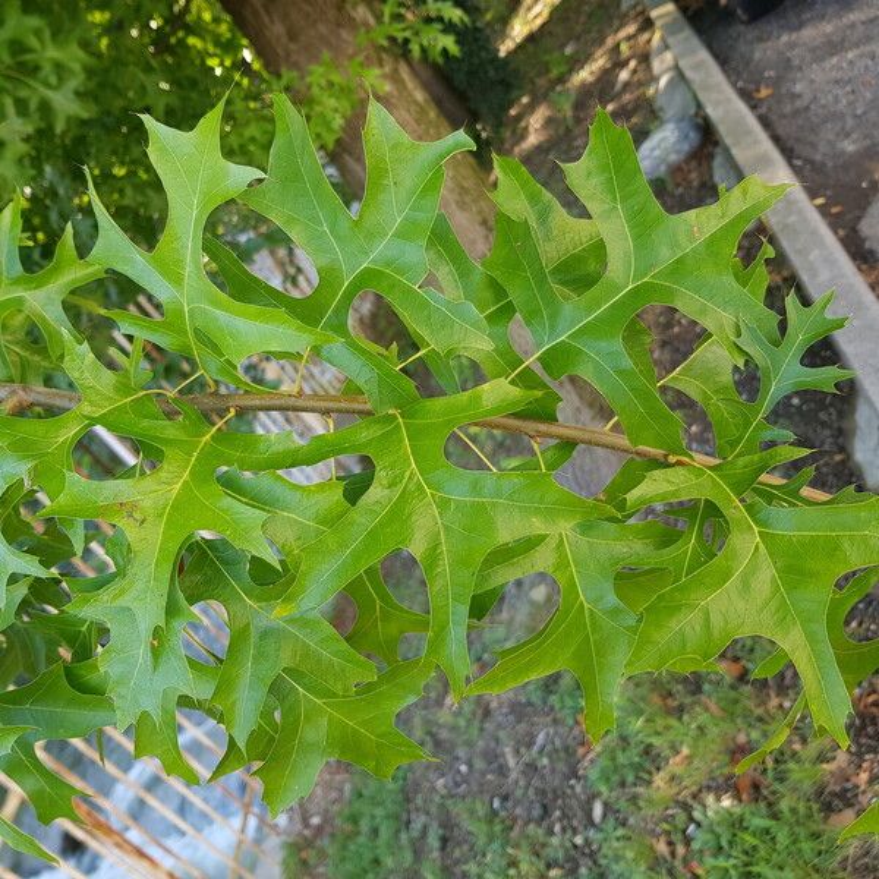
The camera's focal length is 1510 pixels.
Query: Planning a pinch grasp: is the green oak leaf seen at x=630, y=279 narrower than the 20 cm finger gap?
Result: Yes.
